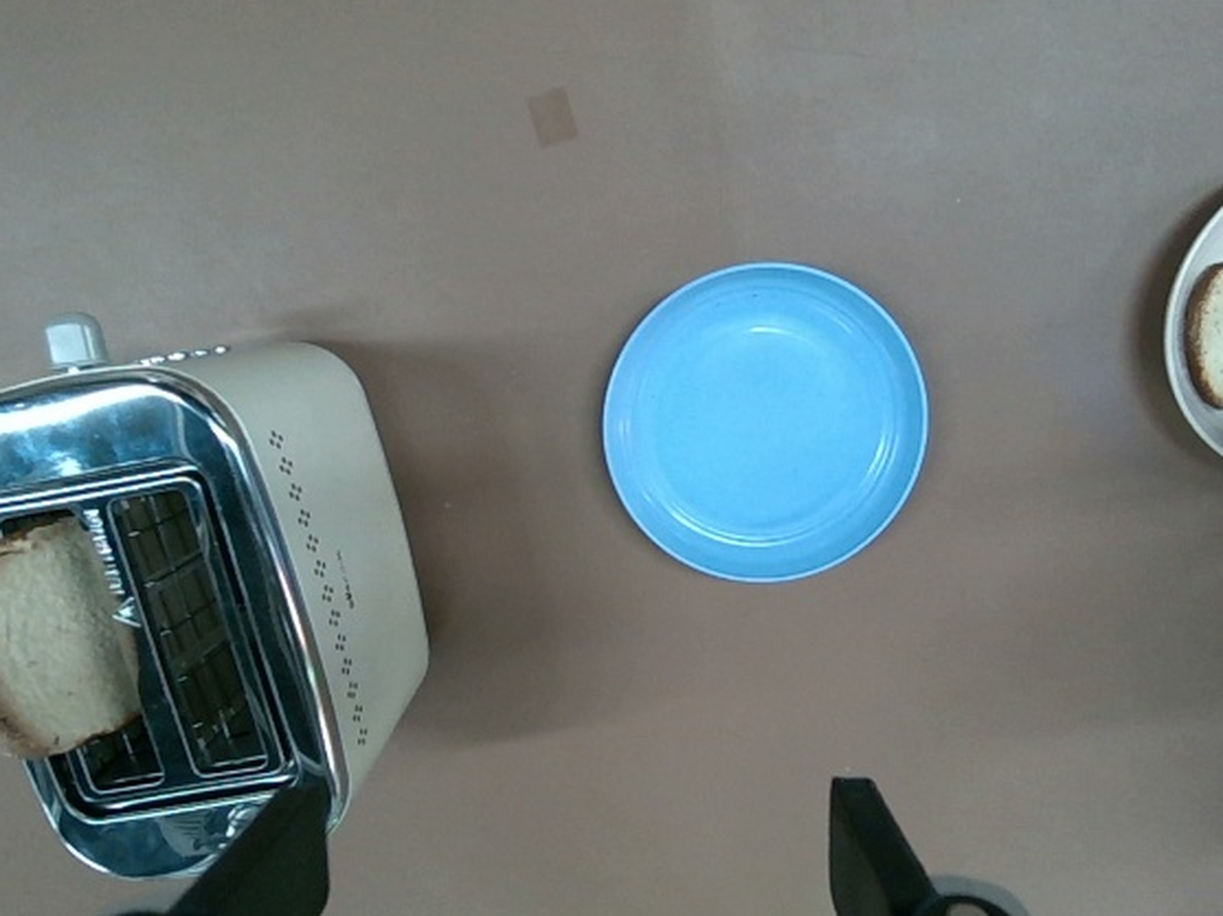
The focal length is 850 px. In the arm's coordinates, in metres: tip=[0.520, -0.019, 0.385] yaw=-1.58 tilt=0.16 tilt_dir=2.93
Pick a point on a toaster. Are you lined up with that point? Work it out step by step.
Toaster: at (222, 475)
Spot straight below the gripper: (639, 427)
Offset right in the image ≈ -0.179 m
Offset up in the image ≈ 0.013 m, after correcting for the viewing angle (in raw pixels, the point is below the landing spot)
Image right, in the arm's axes = (cos(yaw), sin(yaw)) = (cos(-1.58), sin(-1.58)) = (-0.009, -1.000)
Image up, in the arm's axes = (-sin(yaw), cos(yaw)) = (1.000, -0.009)
Move = offset right × image right + offset up × image up = -0.179 × (-0.009, -1.000) + 0.013 × (1.000, -0.009) = (0.015, 0.179) m
New position = tip + move = (0.520, -0.019) + (0.015, 0.179) = (0.535, 0.160) m
Distance to move = √(0.015² + 0.179²) = 0.180 m
Lined up (within 0.02 m)? 0.180 ≥ 0.02, so no
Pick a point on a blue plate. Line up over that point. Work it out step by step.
Blue plate: at (765, 433)
Spot straight below the gripper: (639, 427)
Offset right in the image ≈ 0.080 m
Offset up in the image ≈ -0.006 m
Image right, in the arm's axes = (cos(yaw), sin(yaw)) = (cos(-1.58), sin(-1.58)) = (-0.009, -1.000)
Image up, in the arm's axes = (-sin(yaw), cos(yaw)) = (1.000, -0.009)
Move = offset right × image right + offset up × image up = 0.080 × (-0.009, -1.000) + (-0.006) × (1.000, -0.009) = (-0.007, -0.080) m
New position = tip + move = (0.520, -0.019) + (-0.007, -0.080) = (0.513, -0.099) m
Distance to move = √((-0.007)² + (-0.080)²) = 0.080 m
Lined up before moving (within 0.02 m)? 0.080 ≥ 0.02, so no
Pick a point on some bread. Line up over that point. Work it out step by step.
Bread: at (38, 653)
Spot straight below the gripper: (639, 427)
Offset right in the image ≈ -0.260 m
Offset up in the image ≈ -0.060 m
Image right, in the arm's axes = (cos(yaw), sin(yaw)) = (cos(-1.58), sin(-1.58)) = (-0.009, -1.000)
Image up, in the arm's axes = (-sin(yaw), cos(yaw)) = (1.000, -0.009)
Move = offset right × image right + offset up × image up = -0.260 × (-0.009, -1.000) + (-0.060) × (1.000, -0.009) = (-0.058, 0.261) m
New position = tip + move = (0.520, -0.019) + (-0.058, 0.261) = (0.462, 0.242) m
Distance to move = √((-0.058)² + 0.261²) = 0.267 m
Lined up before moving (within 0.02 m)? 0.267 ≥ 0.02, so no
